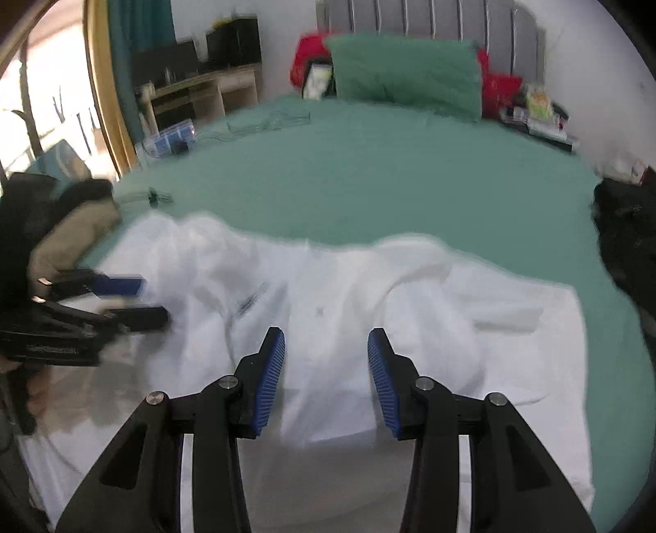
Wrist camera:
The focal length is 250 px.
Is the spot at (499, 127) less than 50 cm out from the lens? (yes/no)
No.
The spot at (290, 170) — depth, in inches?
14.4 in.
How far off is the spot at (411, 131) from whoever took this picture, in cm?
51.2 cm.
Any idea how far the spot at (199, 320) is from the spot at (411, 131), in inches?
23.2 in.
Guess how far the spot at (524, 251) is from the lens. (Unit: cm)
21.1 cm.
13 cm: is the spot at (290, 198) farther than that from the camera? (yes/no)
Yes.
